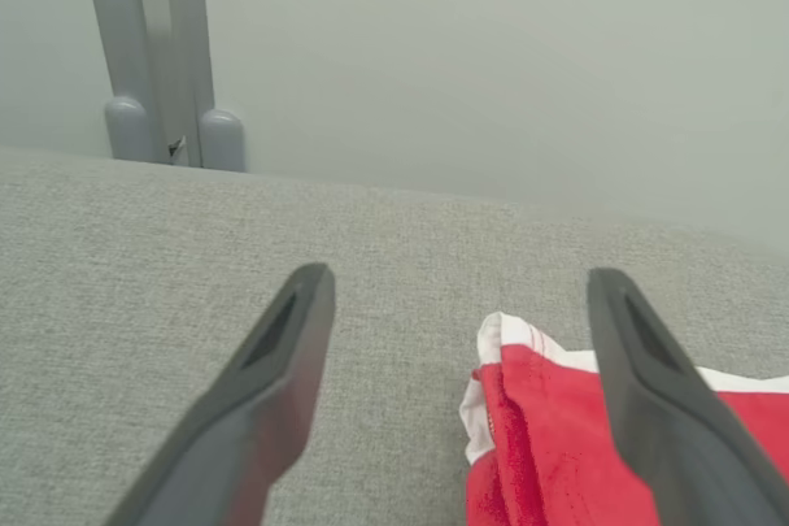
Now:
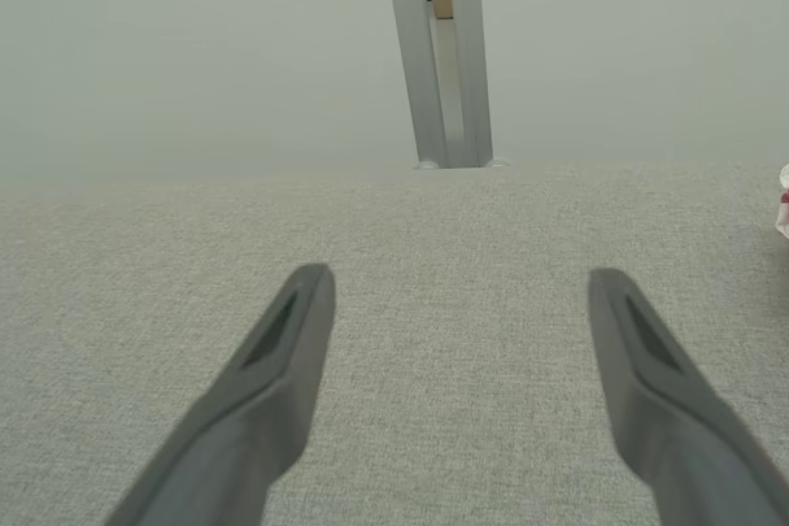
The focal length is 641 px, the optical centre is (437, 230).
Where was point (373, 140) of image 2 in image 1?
[48, 57]
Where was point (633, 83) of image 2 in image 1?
[395, 43]
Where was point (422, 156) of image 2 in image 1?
[117, 87]
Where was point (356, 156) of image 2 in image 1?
[23, 74]
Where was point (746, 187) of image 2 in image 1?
[460, 282]
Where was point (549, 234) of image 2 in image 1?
[143, 360]
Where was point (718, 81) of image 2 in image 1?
[492, 58]
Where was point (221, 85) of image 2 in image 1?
out of view
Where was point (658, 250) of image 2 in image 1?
hidden
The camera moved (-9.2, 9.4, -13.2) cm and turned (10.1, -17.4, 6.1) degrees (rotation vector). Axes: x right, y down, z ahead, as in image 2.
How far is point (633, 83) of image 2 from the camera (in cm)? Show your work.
In image 1: (395, 43)
Lens distortion: small
Corrected for the turn = (395, 43) rotated by (-10.1, 17.4, -6.1) degrees = (577, 154)
Parallax in y = 154 − 83 = 71 px
Pixels from centre = 154 − 230 = -76 px
Depth = (focal length × move down − pixels from centre × move ahead) / parallax = (641 × 9.4 − (-76) × (-13.2)) / 71 = (6025.4 − 1003.2) / 71 = 5022.2 / 71 = 70.7 cm
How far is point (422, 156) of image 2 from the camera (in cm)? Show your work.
In image 1: (117, 87)
Lens distortion: small
Corrected for the turn = (117, 87) rotated by (-10.1, 17.4, -6.1) degrees = (332, 232)
Parallax in x = 332 − 422 = -90 px
Pixels from centre = 332 − 437 = -105 px
Depth = (focal length × move right − pixels from centre × move ahead) / parallax = (641 × (-9.2) − (-105) × (-13.2)) / (-90) = (-5897.2 − 1386) / (-90) = -7283.2 / (-90) = 80.9 cm
